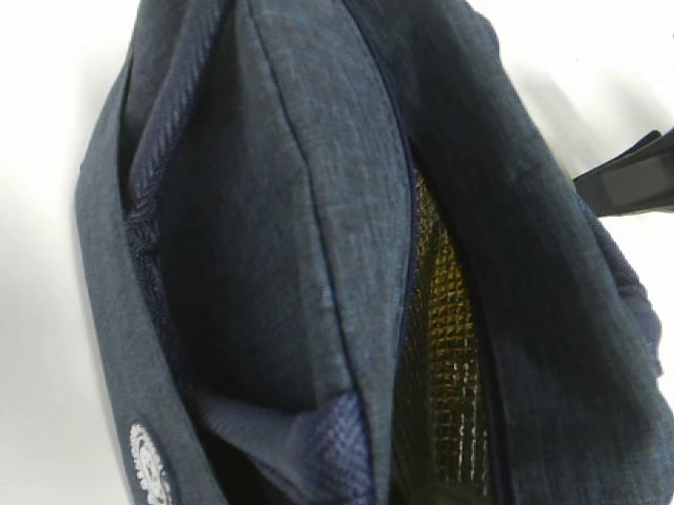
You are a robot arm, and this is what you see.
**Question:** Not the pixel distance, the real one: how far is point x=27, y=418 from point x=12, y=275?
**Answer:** 2.8 inches.

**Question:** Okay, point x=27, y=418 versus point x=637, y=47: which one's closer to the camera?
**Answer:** Point x=27, y=418.

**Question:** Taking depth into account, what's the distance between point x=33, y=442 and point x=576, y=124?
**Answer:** 17.7 inches.

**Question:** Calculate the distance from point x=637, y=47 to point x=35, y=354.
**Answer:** 22.7 inches.

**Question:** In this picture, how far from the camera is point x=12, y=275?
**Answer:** 10.3 inches.

